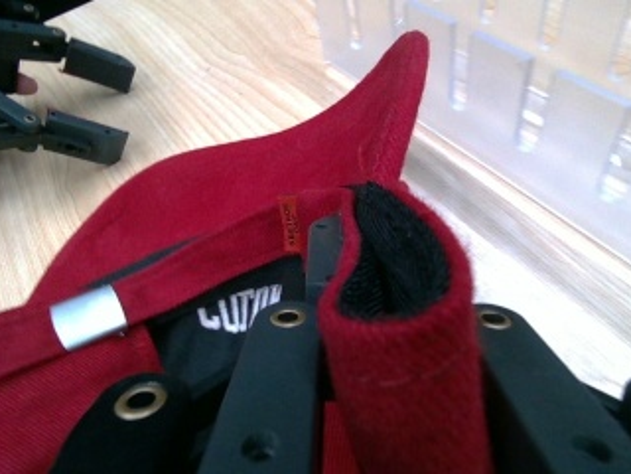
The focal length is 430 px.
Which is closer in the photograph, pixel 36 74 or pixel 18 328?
pixel 18 328

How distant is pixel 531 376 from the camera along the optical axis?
6.4cm

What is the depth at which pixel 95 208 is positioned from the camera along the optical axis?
0.795ft

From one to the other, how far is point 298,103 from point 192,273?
0.137 meters

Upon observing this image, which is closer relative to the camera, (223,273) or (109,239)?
(223,273)

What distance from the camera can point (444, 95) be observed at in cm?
20.8

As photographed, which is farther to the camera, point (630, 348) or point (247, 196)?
point (247, 196)

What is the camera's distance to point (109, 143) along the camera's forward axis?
0.242 m

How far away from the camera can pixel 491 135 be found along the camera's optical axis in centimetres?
19.7

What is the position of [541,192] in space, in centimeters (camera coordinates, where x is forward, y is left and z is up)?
(19.2, -10.3, 2.0)

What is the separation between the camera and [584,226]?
0.596 ft

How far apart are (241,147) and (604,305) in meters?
0.180

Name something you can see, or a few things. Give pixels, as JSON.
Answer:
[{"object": "brim", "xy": [397, 89]}]

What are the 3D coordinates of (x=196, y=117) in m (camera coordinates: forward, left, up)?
(0.273, 0.075, 0.075)

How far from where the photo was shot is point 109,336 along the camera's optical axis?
170 mm

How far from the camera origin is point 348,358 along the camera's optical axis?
0.061 metres

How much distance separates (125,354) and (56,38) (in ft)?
0.680

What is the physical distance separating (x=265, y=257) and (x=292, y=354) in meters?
0.109
